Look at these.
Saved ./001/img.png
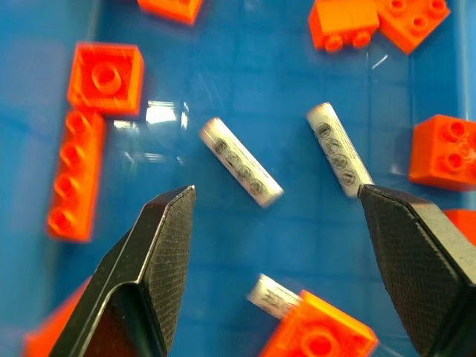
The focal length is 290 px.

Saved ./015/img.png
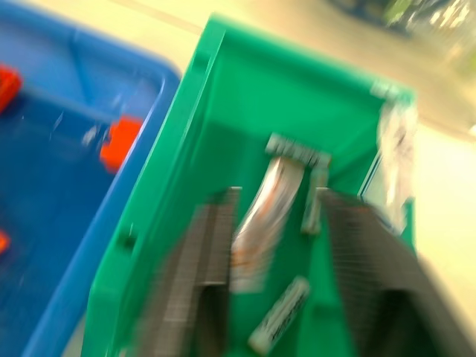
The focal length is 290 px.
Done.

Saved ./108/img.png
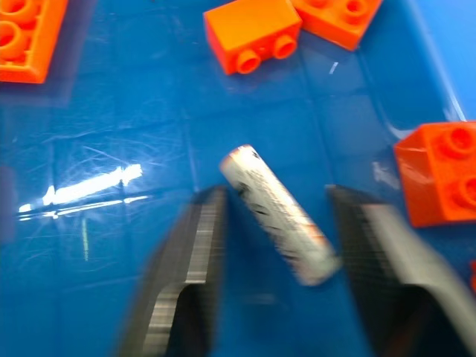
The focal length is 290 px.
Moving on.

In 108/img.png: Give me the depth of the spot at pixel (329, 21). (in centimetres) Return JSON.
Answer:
{"result_cm": 11.6}
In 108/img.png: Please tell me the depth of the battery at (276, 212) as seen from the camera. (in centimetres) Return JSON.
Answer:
{"result_cm": 9.8}
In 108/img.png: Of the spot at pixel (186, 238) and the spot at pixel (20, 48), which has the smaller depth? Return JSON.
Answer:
{"result": "spot at pixel (186, 238)"}
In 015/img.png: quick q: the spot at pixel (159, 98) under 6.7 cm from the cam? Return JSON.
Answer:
{"result": false}
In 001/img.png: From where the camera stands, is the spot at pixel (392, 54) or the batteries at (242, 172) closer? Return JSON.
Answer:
{"result": "batteries at (242, 172)"}
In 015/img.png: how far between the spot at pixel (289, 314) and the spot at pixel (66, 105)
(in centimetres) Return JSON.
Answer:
{"result_cm": 18.6}
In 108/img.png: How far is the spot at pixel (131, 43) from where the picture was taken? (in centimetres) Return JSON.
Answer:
{"result_cm": 12.7}
